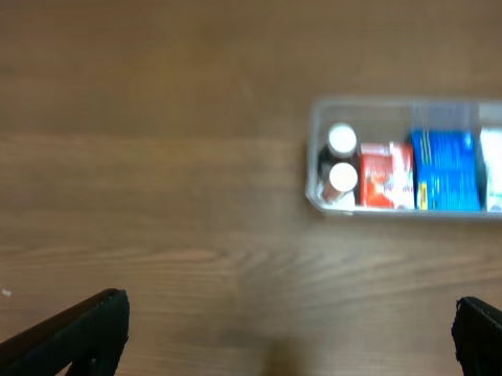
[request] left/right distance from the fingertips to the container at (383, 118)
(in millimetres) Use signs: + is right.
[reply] 135
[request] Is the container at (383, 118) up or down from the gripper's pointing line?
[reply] down
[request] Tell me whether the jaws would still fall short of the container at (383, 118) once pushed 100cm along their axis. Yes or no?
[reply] No
